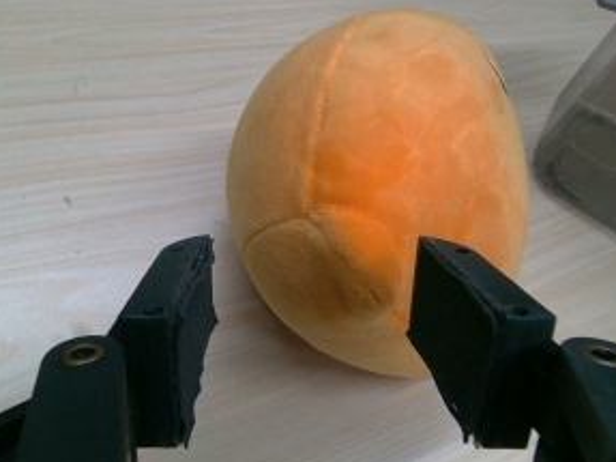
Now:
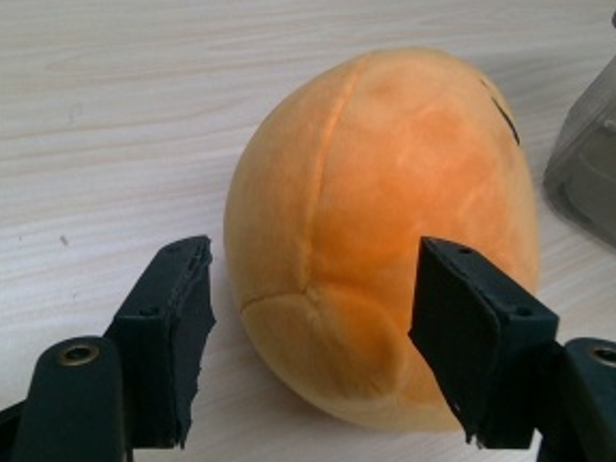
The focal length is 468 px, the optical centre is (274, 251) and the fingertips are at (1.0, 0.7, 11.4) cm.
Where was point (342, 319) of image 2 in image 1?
[343, 232]
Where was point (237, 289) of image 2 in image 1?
[240, 227]
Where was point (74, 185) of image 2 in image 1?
[77, 151]
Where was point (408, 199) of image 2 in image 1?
[405, 128]
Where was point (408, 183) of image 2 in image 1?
[405, 114]
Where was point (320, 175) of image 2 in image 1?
[322, 107]
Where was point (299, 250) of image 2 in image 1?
[302, 176]
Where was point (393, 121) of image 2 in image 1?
[391, 60]
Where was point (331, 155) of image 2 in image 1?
[332, 90]
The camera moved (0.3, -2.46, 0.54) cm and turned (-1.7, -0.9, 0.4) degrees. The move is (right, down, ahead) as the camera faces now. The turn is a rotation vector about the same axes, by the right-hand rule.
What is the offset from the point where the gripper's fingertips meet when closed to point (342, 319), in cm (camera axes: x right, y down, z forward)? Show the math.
Same point in image 1: (343, 232)
Lens distortion: small
With the camera's turn undone = (343, 232) rotated by (1.7, 0.9, -0.4) degrees = (350, 217)
Shift in y = 217 - 319 = -102 px
Pixels from centre = 217 - 251 = -34 px
Depth = (focal length · move down - pixels from centre · move ahead) / shift = (468 · (-2.46) - (-34) · 0.54) / (-102) = (-1151.28 - (-18.36)) / (-102) = -1132.92 / (-102) = 11.1 cm
Right of the camera = (x - centre x) · depth / focal length = (342 - 274) · 11.1 / 468 = 1.6 cm
Down from the camera = (y - centre y) · depth / focal length = (319 - 251) · 11.1 / 468 = 1.6 cm
Offset = (right, down, depth) - fingertips = (1.6, 1.6, 11.1) - (1.0, 0.7, 11.4) = (0.6, 0.9, -0.3) cm
Between the fingers? yes
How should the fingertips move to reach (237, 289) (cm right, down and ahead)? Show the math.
Same point in image 1: (240, 227)
Lens distortion: small
With the camera's turn undone = (240, 227) rotated by (1.7, 0.9, -0.4) degrees = (247, 213)
Shift in y = 213 - 289 = -76 px
Pixels from centre = 213 - 251 = -38 px
Depth = (focal length · move down - pixels from centre · move ahead) / shift = (468 · (-2.46) - (-38) · 0.54) / (-76) = (-1151.28 - (-20.52)) / (-76) = -1130.76 / (-76) = 14.9 cm
Right of the camera = (x - centre x) · depth / focal length = (237 - 274) · 14.9 / 468 = -1.2 cm
Down from the camera = (y - centre y) · depth / focal length = (289 - 251) · 14.9 / 468 = 1.2 cm
Offset = (right, down, depth) - fingertips = (-1.2, 1.2, 14.9) - (1.0, 0.7, 11.4) = (-2.2, 0.5, 3.5) cm
Between the fingers? no
